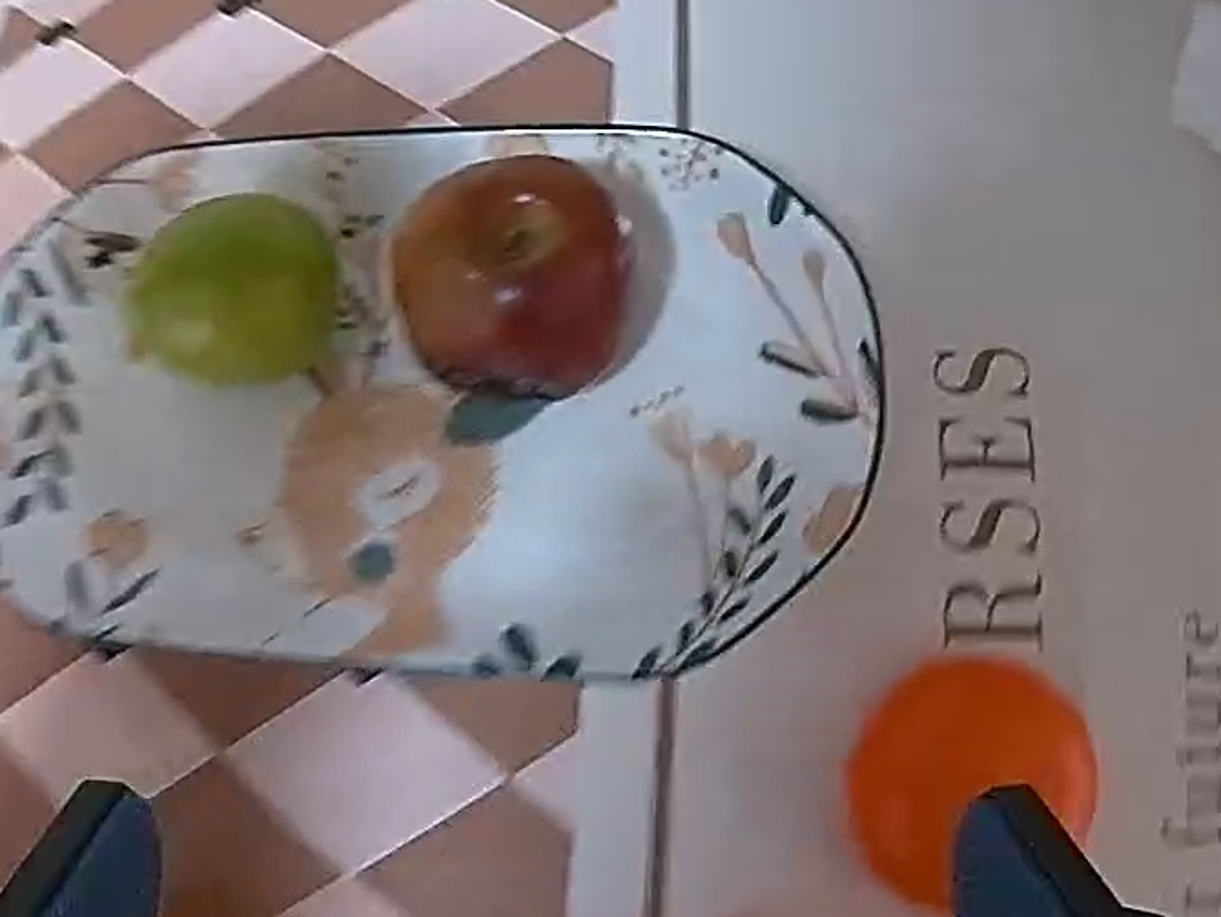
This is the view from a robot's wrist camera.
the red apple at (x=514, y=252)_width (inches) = 2
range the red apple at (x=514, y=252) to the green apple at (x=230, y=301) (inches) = 3
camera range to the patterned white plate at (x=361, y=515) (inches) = 12
